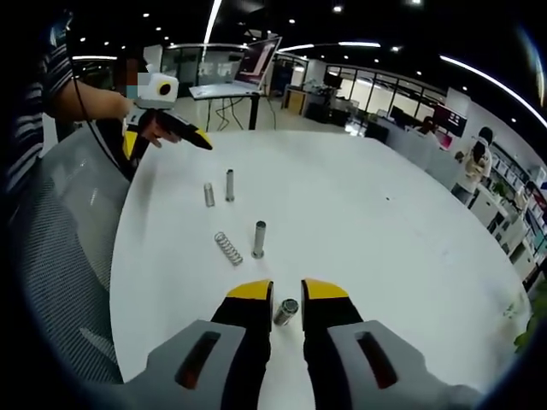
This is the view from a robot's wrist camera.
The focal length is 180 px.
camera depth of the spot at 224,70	400 centimetres
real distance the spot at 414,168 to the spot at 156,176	108 centimetres
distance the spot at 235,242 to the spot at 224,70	559 centimetres
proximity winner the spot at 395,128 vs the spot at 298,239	The spot at 298,239
